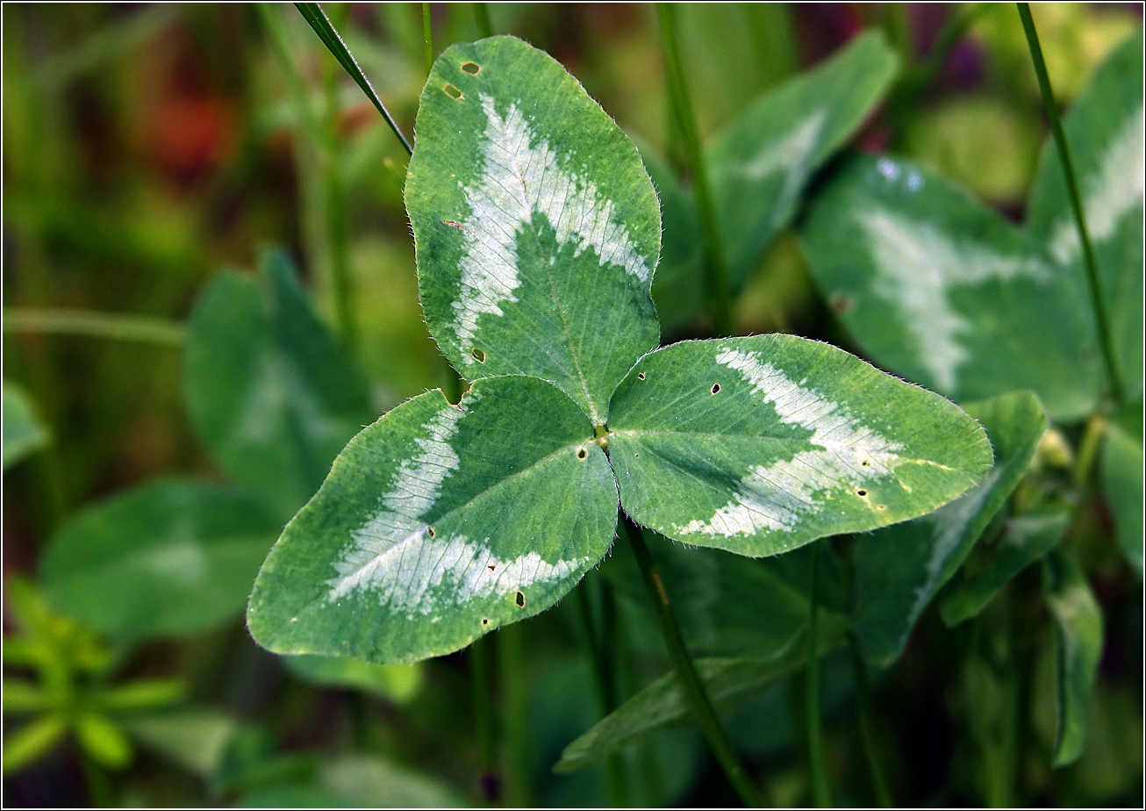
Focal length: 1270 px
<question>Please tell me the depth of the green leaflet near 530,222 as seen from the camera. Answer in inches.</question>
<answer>3.4 inches</answer>
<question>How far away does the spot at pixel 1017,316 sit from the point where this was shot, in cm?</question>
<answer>11.7 centimetres</answer>
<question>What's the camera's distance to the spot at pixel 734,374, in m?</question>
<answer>0.086 metres</answer>
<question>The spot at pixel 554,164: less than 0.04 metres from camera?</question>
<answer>nope</answer>
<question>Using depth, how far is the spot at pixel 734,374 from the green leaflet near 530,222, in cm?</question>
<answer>1.7 centimetres</answer>
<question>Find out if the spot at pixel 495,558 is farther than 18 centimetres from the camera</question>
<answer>nope</answer>
